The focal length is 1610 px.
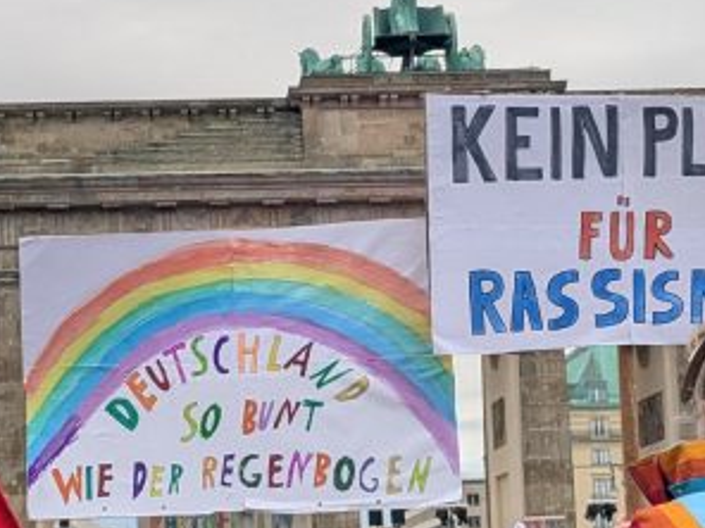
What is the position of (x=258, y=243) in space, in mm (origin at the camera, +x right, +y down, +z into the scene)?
(-436, -94, 7445)

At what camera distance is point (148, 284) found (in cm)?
740

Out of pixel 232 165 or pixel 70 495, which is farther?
pixel 232 165

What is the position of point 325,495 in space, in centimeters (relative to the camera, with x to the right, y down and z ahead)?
(-12, 105, 722)

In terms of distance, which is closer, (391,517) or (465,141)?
(465,141)

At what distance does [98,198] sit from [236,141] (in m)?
4.82

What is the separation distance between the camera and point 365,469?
7.34 m

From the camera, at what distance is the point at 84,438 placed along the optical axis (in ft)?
23.7

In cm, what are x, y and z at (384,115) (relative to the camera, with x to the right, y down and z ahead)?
(104, -480, 5182)

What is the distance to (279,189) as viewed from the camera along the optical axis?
1993 inches

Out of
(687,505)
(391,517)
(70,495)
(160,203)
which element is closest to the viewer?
(687,505)

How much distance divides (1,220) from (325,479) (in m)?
45.0

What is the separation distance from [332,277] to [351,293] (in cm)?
12

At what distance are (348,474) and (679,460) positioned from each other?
440 centimetres

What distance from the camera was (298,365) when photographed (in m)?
7.32

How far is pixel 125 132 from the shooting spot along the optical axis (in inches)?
2043

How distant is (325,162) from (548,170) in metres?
43.3

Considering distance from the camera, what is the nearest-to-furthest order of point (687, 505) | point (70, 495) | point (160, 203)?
point (687, 505)
point (70, 495)
point (160, 203)

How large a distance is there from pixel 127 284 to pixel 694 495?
4818 millimetres

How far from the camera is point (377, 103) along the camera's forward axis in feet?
170

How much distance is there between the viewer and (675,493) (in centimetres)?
300

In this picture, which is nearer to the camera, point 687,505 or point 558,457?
point 687,505

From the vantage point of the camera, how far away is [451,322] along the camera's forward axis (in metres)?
7.56
